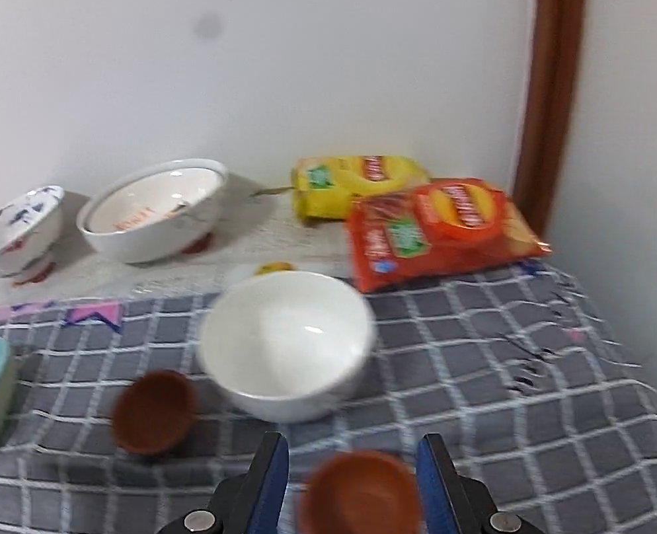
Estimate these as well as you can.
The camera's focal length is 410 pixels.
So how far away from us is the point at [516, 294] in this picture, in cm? 38.0 centimetres
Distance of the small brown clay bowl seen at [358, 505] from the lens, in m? 0.212 metres
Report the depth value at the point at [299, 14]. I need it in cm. 46.1 centimetres
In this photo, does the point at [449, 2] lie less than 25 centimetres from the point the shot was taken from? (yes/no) no
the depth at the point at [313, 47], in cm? 48.9 centimetres
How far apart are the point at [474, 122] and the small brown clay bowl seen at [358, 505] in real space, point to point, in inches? 21.5 inches
